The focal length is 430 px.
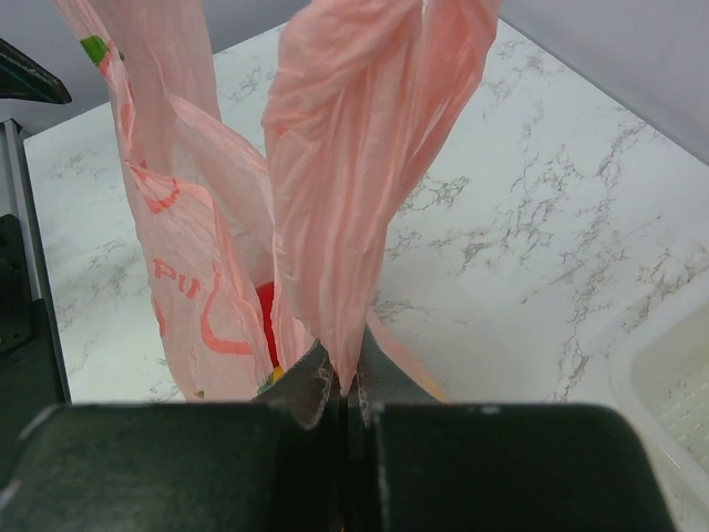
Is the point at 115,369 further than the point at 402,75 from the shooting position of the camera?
Yes

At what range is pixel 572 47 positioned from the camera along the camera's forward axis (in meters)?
0.571

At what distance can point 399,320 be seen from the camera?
0.426 m

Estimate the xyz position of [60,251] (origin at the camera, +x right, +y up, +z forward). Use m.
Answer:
(-0.358, 0.019, 0.525)

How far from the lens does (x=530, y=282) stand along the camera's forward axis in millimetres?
428

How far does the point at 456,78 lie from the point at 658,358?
0.325 m

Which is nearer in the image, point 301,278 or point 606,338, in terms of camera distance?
point 301,278

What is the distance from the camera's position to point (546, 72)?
569 mm

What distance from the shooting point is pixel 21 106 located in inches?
25.86

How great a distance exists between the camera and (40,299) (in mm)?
489

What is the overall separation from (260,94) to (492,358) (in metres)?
0.476

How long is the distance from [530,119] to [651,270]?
0.231 meters

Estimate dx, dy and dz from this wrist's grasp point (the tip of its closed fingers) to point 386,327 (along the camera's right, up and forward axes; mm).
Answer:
(34, -38, 272)

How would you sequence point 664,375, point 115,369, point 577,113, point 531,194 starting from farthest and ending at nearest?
point 577,113 → point 531,194 → point 115,369 → point 664,375

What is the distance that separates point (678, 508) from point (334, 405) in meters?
0.382

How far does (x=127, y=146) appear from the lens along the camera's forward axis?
8.56 inches

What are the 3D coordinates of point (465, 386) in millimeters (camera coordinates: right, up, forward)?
(101, -107, 387)

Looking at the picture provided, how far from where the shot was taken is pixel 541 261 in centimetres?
43.7

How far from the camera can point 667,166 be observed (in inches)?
18.62

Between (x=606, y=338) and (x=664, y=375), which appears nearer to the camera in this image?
(x=664, y=375)

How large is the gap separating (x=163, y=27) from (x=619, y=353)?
0.335m

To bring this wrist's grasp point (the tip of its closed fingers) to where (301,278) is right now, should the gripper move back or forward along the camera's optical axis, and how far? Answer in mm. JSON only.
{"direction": "back", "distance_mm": 53}

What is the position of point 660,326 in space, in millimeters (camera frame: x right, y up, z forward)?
(207, -40, 288)

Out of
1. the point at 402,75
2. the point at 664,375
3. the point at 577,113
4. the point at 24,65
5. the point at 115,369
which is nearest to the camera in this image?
the point at 402,75

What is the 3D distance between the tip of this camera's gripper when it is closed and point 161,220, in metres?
0.129

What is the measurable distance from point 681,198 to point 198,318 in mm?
494

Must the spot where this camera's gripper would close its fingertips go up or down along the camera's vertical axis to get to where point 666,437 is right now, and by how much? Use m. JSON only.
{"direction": "down", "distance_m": 0.082}
